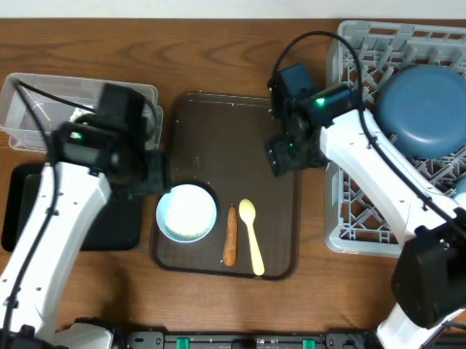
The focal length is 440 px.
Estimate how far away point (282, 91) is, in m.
0.662
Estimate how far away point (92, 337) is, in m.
0.629
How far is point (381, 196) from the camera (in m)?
0.499
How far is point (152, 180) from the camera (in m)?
0.667
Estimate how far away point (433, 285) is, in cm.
44.5
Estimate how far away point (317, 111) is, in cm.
56.3
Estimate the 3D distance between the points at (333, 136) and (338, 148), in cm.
1.7
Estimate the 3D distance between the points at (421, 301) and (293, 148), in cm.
31.2
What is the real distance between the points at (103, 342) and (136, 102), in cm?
35.8
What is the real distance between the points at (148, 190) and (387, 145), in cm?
34.2
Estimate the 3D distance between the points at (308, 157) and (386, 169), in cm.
21.1
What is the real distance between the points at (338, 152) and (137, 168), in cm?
27.4
